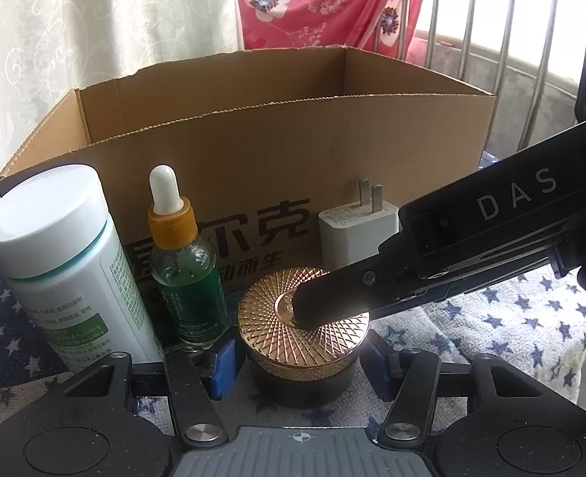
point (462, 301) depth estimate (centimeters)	18.9
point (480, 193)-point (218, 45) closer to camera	point (480, 193)
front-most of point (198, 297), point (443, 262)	point (443, 262)
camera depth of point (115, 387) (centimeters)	7.2
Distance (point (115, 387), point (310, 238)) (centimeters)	14.4
